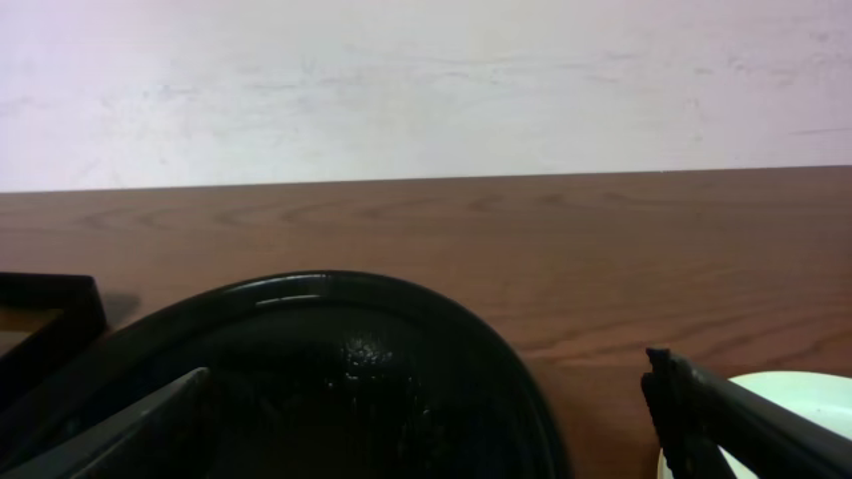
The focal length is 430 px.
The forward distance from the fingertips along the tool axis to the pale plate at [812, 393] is 12.2 cm.
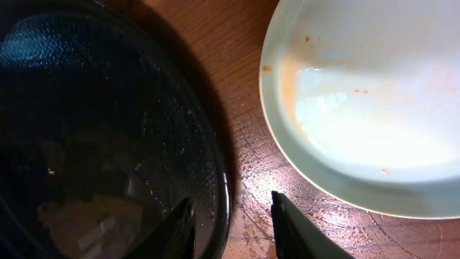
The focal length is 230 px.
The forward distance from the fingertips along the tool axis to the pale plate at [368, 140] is 8.1 cm.
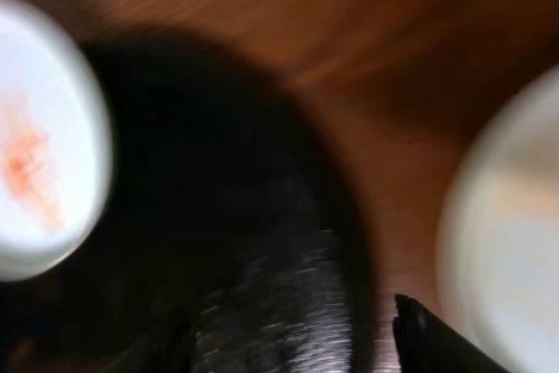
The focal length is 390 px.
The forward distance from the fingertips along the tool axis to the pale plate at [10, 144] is 19.9 cm.
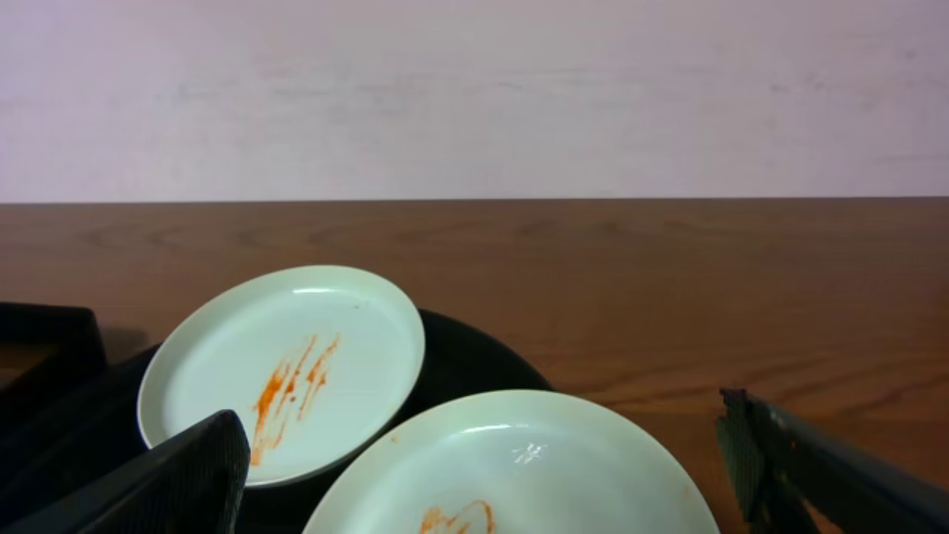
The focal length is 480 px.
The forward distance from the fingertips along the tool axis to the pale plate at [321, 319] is 24.6 cm.
